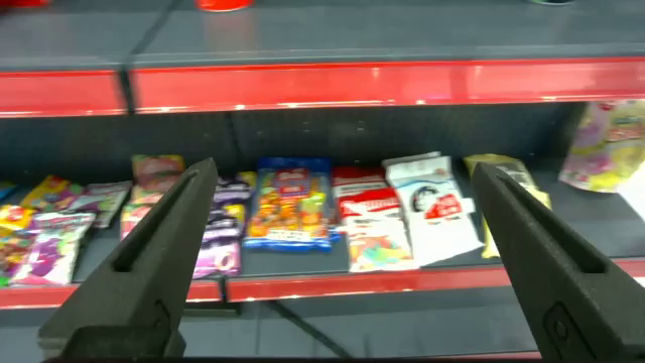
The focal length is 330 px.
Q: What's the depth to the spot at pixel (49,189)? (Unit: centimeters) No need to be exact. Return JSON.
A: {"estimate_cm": 78}
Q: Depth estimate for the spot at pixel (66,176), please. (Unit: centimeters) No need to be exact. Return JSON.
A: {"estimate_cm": 80}
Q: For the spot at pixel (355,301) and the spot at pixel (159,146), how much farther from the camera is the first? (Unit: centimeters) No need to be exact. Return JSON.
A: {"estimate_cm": 25}
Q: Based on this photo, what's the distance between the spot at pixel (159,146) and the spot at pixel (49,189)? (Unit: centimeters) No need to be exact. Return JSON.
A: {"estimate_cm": 29}
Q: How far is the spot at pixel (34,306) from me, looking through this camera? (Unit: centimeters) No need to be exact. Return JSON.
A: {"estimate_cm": 64}
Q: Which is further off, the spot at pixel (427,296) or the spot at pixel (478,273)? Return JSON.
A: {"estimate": "spot at pixel (427,296)"}
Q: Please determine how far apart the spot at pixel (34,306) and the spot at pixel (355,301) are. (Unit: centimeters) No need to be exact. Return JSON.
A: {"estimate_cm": 76}
